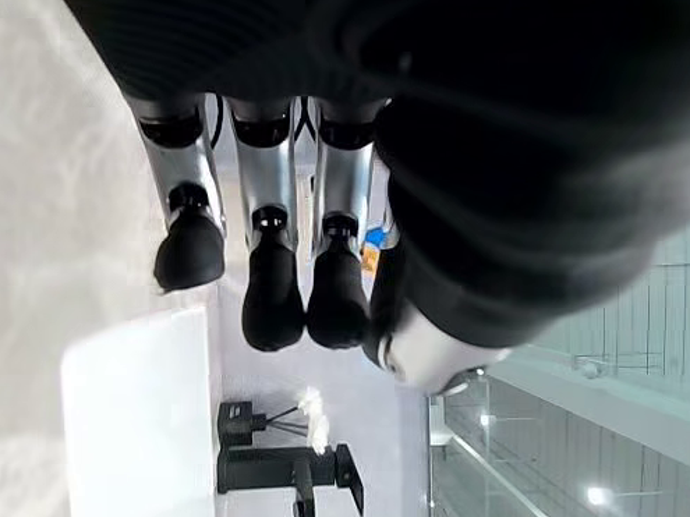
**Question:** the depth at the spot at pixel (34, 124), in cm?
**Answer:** roughly 17.6 centimetres

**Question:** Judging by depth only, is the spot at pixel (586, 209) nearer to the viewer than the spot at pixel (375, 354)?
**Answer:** yep

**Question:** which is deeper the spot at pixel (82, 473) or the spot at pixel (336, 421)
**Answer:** the spot at pixel (336, 421)

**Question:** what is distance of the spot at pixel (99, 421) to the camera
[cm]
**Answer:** roughly 22.2 centimetres

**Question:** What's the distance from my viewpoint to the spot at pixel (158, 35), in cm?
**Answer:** roughly 6.9 centimetres

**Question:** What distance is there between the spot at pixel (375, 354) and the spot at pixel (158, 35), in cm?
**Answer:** roughly 10.3 centimetres

